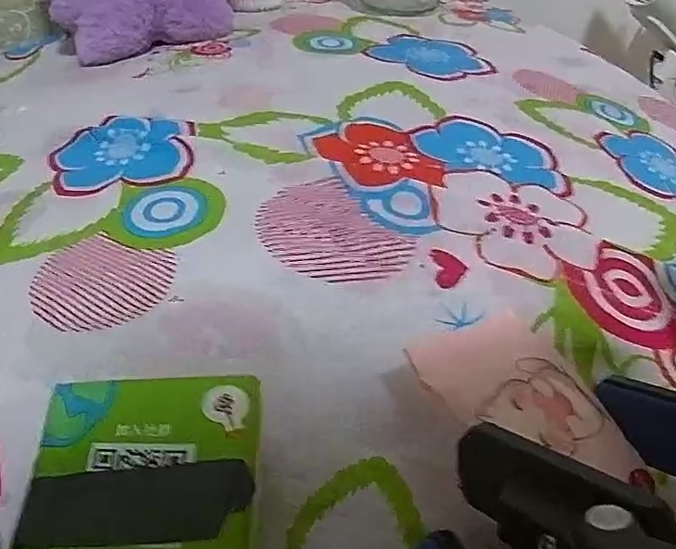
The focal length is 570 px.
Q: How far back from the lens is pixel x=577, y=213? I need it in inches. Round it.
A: Looks like 9 inches.
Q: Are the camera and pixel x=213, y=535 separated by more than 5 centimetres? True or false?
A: True
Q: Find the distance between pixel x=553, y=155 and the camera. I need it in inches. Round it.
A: Roughly 11 inches from the viewpoint.
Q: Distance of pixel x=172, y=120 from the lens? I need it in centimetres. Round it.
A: I'd say 29 centimetres.
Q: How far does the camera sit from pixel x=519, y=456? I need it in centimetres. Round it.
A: Approximately 10 centimetres.
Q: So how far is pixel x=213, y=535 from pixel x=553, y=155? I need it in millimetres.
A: My estimate is 245 millimetres.
